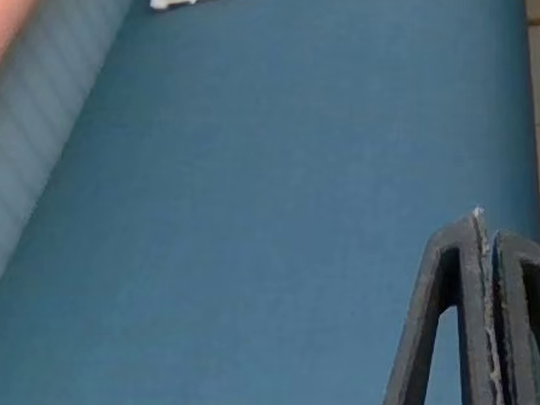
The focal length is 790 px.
(1) From where the camera is, is the spot at pixel (309,333) the more distant one compared to the spot at pixel (265,160)? Write 1 for yes and 0 for no.
Solution: 0
(2) how far away is the spot at pixel (363,144) from the camera in this shot
Solution: Around 76.9 centimetres.
(3) The spot at pixel (98,354) — depth?
Solution: About 68.2 centimetres from the camera.
(4) What is the Euclidean distance between the spot at pixel (265,160) and the spot at pixel (443,198)?
Solution: Estimated: 18.9 centimetres.
